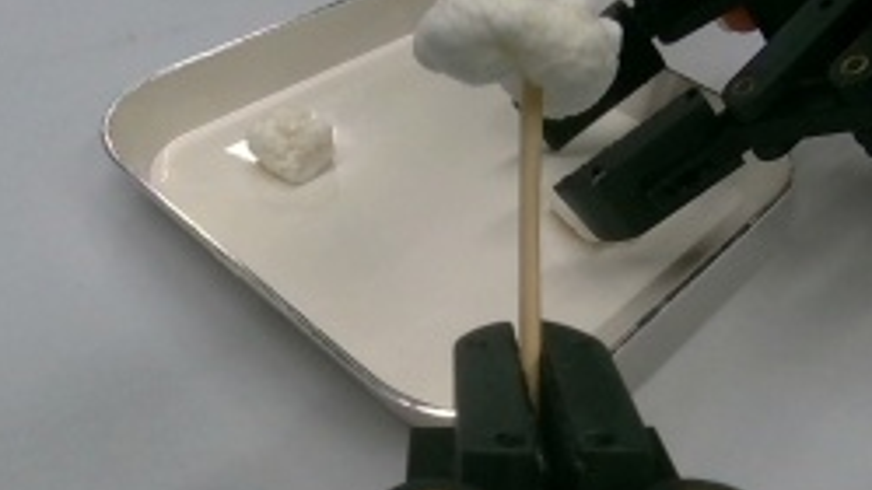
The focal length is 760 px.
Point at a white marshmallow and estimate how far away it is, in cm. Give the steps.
Pixel: (292, 145)
Endpoints: (265, 116), (319, 170)
Apparent size = √((319 - 265)² + (170 - 116)²) = 76 px
Real size ≈ 2.1 cm
Distance = focal length × real size / apparent size = 760 × 2.1 / 76 = 21.0 cm
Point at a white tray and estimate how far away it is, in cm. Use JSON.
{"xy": [376, 246], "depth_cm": 20.0}
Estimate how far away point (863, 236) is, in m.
0.222
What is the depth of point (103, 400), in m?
0.164
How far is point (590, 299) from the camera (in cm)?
19.4
